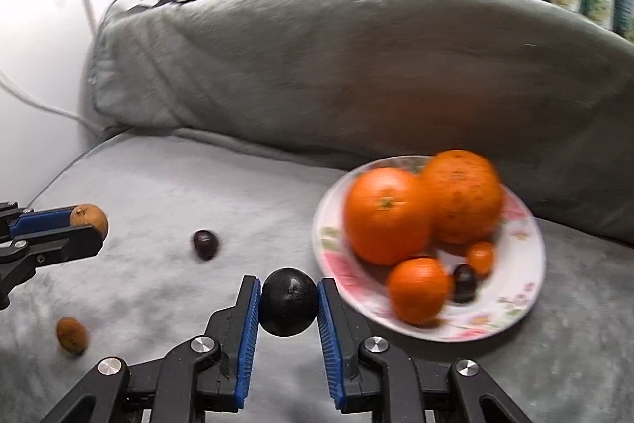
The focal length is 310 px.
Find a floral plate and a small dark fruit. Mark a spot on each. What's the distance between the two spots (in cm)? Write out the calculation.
Floral plate: at (506, 295), depth: about 15.8 cm
Small dark fruit: at (289, 295), depth: about 10.9 cm
Gap in the image plane: about 14.9 cm
Depth gap = 15.8 - 10.9 = 4.9 cm
Distance = sqrt(gap in the image plane^2 + depth gap^2) = sqrt(14.9^2 + 4.9^2) = 15.7 cm
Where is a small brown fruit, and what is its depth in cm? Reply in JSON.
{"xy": [83, 215], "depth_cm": 14.9}
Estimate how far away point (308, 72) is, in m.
0.25
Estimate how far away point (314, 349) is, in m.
0.18
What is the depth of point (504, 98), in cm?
18.3
